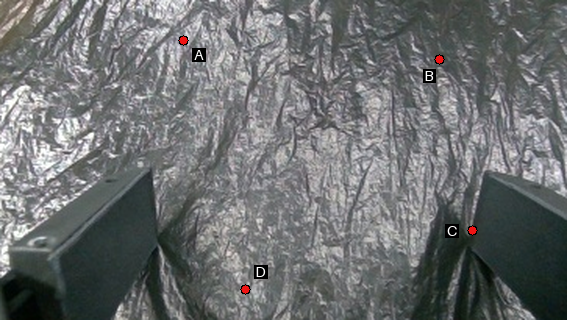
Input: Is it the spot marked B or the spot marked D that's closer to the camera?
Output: The spot marked D is nearer.
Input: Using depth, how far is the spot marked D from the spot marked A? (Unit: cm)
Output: I'd say 9.3 centimetres.
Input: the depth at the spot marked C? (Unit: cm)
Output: Somewhere near 8.8 centimetres.
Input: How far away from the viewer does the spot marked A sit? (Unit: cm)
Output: Approximately 12.8 centimetres.
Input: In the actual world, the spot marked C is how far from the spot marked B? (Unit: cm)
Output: Around 6.8 centimetres.
